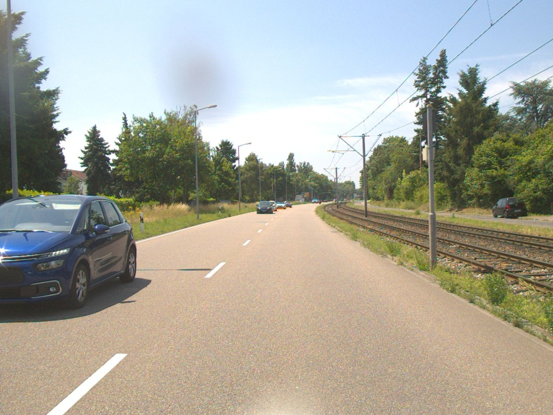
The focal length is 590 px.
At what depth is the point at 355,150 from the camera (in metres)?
54.3

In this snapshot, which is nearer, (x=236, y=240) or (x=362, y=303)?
(x=362, y=303)

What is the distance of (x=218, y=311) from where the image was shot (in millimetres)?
8299

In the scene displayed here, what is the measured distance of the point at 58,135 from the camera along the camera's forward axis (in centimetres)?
3632

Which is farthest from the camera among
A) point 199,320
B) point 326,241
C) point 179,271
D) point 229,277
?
point 326,241

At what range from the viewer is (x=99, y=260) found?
932 cm

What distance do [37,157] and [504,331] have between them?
30.0m

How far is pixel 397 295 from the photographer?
31.7 ft

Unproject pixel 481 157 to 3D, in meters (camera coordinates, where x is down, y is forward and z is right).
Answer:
(-4.29, 51.67, 18.35)

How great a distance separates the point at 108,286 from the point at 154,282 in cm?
134

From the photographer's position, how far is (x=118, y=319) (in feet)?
25.5

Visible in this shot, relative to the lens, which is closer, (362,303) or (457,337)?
(457,337)

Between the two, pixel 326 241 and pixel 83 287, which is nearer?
pixel 83 287

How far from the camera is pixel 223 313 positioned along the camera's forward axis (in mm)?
8084

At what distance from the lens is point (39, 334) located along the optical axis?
7018 mm

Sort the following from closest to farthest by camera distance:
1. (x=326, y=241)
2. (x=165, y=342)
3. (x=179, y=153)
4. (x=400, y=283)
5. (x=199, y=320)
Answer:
(x=165, y=342) → (x=199, y=320) → (x=400, y=283) → (x=326, y=241) → (x=179, y=153)

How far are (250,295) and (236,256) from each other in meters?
6.89

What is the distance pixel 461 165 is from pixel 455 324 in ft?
181

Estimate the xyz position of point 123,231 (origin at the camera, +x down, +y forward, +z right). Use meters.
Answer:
(0.42, 10.76, -2.77)

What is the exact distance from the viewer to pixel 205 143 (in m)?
77.4

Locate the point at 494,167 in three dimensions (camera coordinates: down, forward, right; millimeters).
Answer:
(-3398, 50803, 19157)

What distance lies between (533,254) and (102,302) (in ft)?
38.6

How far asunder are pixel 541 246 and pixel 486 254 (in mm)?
2456
